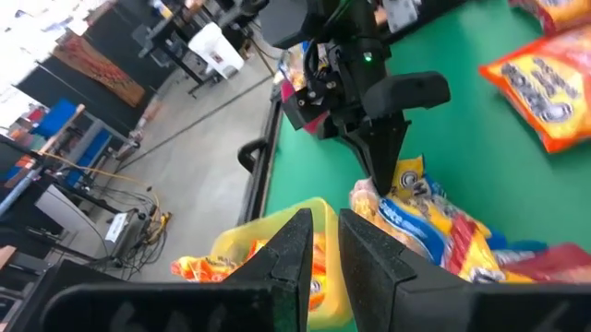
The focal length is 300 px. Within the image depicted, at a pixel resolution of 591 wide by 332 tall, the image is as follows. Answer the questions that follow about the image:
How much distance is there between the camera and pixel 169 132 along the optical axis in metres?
4.254

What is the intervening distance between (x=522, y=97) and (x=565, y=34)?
96 mm

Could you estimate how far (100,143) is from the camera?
442.5 centimetres

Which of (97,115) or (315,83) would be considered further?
(97,115)

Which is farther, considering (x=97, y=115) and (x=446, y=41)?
(x=97, y=115)

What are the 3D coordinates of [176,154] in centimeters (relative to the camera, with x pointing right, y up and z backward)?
(-144.6, 17.3, -355.9)

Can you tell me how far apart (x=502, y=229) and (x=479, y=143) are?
0.106 m

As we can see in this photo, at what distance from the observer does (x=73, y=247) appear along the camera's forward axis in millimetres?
3200

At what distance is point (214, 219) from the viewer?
2.259 meters

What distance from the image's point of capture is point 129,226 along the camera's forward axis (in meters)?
2.957

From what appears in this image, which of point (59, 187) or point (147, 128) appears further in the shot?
point (147, 128)

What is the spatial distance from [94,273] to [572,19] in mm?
2650

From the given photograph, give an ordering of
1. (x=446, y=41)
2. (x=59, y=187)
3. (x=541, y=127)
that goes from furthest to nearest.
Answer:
(x=59, y=187) → (x=446, y=41) → (x=541, y=127)

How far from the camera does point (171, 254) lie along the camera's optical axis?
91.90 inches

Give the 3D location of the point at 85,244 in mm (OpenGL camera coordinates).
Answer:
(-2254, -805, -3137)

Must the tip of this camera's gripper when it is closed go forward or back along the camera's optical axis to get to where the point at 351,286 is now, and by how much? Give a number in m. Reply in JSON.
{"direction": "back", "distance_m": 0.022}

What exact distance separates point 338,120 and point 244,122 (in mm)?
2735

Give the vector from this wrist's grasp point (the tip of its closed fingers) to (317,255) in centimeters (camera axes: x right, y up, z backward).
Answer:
(1.2, -8.0, -23.1)

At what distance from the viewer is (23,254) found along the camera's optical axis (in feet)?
6.838

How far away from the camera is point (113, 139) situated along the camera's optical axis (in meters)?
4.709

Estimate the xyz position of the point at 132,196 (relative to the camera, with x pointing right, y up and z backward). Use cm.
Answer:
(-190.1, -32.1, -341.3)

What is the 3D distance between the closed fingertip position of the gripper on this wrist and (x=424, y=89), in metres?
0.164

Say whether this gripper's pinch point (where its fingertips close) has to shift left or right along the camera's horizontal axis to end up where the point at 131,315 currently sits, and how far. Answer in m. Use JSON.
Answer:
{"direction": "left", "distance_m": 0.031}

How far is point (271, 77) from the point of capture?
3.158 meters

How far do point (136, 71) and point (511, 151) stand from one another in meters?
6.007

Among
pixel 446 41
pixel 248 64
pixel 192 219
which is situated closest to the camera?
pixel 446 41

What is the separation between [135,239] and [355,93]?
10.182 feet
